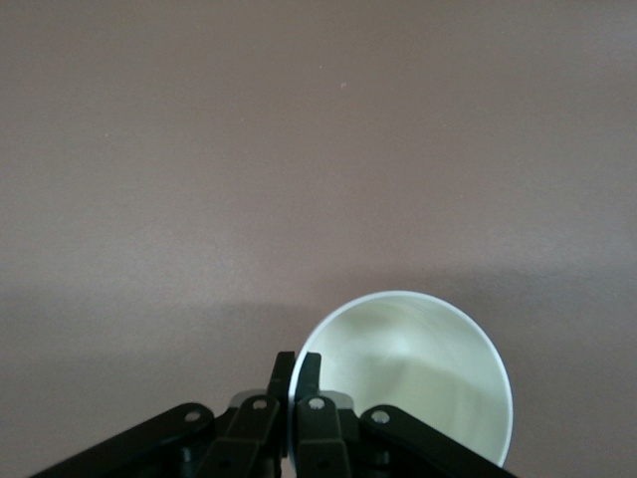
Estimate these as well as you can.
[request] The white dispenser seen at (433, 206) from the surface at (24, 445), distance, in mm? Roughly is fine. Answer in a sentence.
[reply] I don't see the white dispenser anywhere in the frame.
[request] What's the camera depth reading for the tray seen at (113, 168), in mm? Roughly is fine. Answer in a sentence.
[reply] I can't tell, because I don't see any tray.
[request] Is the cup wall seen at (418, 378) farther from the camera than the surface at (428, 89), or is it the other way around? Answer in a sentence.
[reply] Checking the cup wall seen at (418, 378) against the surface at (428, 89), the farther from the camera turns out to be the surface at (428, 89).
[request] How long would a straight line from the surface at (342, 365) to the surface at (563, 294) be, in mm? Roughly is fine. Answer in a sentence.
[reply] Going straight from the surface at (342, 365) to the surface at (563, 294) covers 169 mm.
